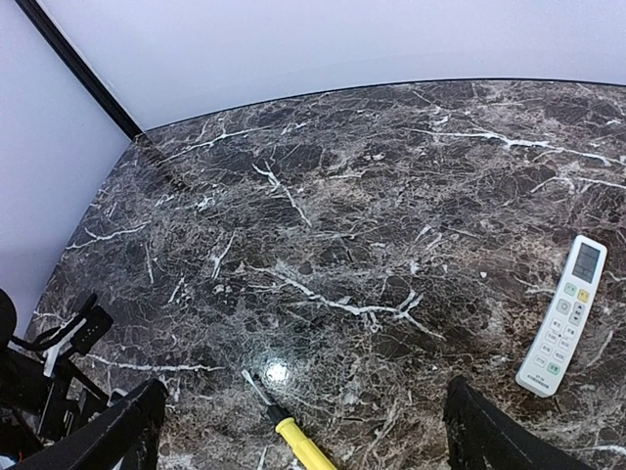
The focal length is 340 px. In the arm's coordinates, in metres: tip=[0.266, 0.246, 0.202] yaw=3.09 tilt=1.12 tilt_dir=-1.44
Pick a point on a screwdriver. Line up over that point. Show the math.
Screwdriver: pixel (305, 449)
Going straight down, the gripper lands at: (387, 429)
Offset right in the picture ≈ -0.066 m
Offset up in the picture ≈ -0.013 m
Picture right, in the arm's axes = (cos(yaw), sin(yaw)) = (cos(3.09), sin(3.09)) = (-0.999, 0.052)
Picture up, in the arm's axes = (-sin(yaw), cos(yaw)) = (-0.052, -0.999)
Move = offset right × picture right + offset up × picture up = -0.066 × (-0.999, 0.052) + (-0.013) × (-0.052, -0.999) = (0.067, 0.010) m
Goal = tip + move = (0.266, 0.246) + (0.067, 0.010) = (0.333, 0.256) m
Distance to move = √(0.067² + 0.010²) = 0.068 m
Already lined up (within 0.02 m)? 0.068 ≥ 0.02, so no
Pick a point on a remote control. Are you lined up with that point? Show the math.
Remote control: pixel (544, 366)
Going straight down, the gripper lands at: (387, 429)
Offset right in the picture ≈ 0.133 m
Offset up in the picture ≈ 0.025 m
Picture right, in the arm's axes = (cos(yaw), sin(yaw)) = (cos(3.09), sin(3.09)) = (-0.999, 0.052)
Picture up, in the arm's axes = (-sin(yaw), cos(yaw)) = (-0.052, -0.999)
Move = offset right × picture right + offset up × picture up = 0.133 × (-0.999, 0.052) + 0.025 × (-0.052, -0.999) = (-0.134, -0.018) m
Goal = tip + move = (0.266, 0.246) + (-0.134, -0.018) = (0.132, 0.228) m
Distance to move = √((-0.134)² + (-0.018)²) = 0.135 m
Lined up (within 0.02 m)? 0.135 ≥ 0.02, so no
